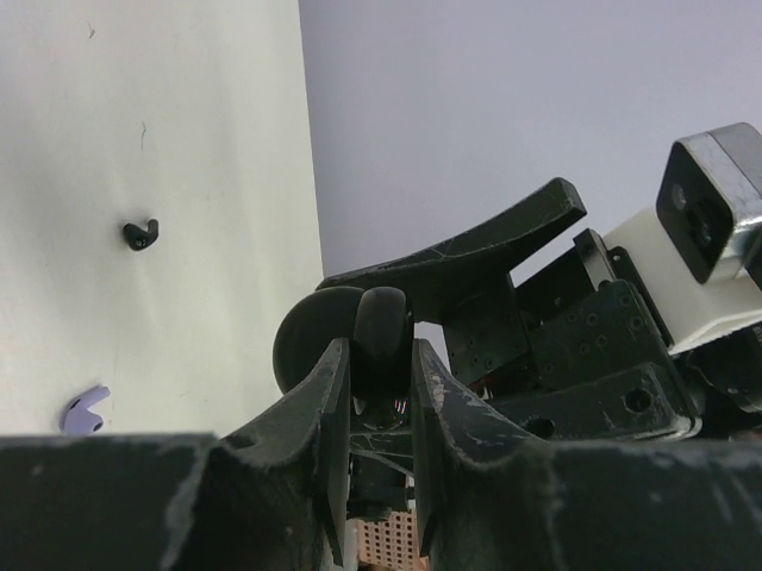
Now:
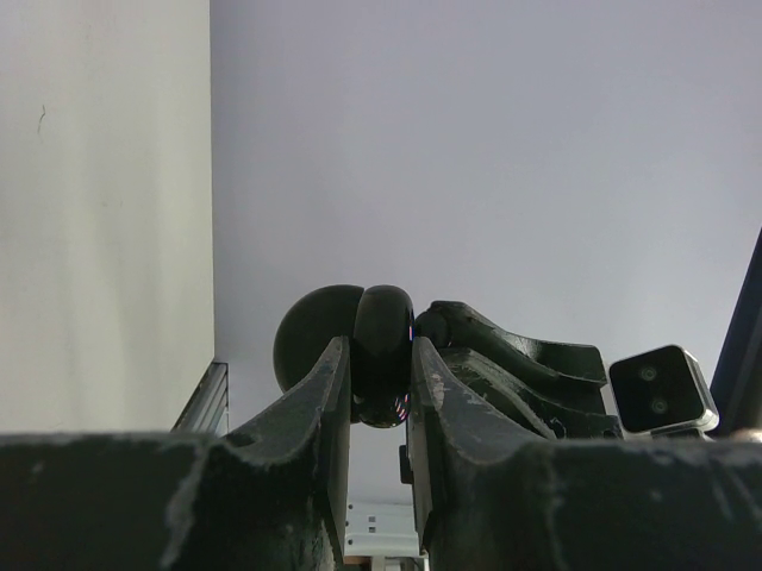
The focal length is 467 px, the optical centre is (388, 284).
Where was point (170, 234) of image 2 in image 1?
[275, 210]
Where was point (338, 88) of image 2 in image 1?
[432, 35]
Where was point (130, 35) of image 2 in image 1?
[217, 29]
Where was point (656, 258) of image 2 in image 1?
out of view
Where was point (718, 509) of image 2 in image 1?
on the gripper
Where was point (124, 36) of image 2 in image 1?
[211, 32]
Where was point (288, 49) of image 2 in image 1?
[378, 0]
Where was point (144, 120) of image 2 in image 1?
[239, 108]
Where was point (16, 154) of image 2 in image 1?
[126, 172]
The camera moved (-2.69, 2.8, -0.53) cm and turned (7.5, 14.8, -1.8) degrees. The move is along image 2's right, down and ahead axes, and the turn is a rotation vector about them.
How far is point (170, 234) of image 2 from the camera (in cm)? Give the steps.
In image 1: (275, 210)
Lens distortion: small
Corrected for the turn = (275, 210) rotated by (-7.5, -14.8, 1.8) degrees = (140, 262)
Parallax in x = 140 - 170 = -30 px
Pixels from centre = 140 - 388 = -248 px
Depth = (focal length * move right - pixels from centre * move ahead) / parallax = (467 * (-2.69) - (-248) * (-0.53)) / (-30) = (-1256.23 - 131.44) / (-30) = -1387.67 / (-30) = 46.3 cm
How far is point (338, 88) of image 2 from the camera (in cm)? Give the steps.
In image 1: (432, 35)
Lens distortion: small
Corrected for the turn = (432, 35) rotated by (-7.5, -14.8, 1.8) degrees = (318, 107)
Parallax in x = 318 - 338 = -20 px
Pixels from centre = 318 - 388 = -70 px
Depth = (focal length * move right - pixels from centre * move ahead) / parallax = (467 * (-2.69) - (-70) * (-0.53)) / (-20) = (-1256.23 - 37.1) / (-20) = -1293.33 / (-20) = 64.7 cm
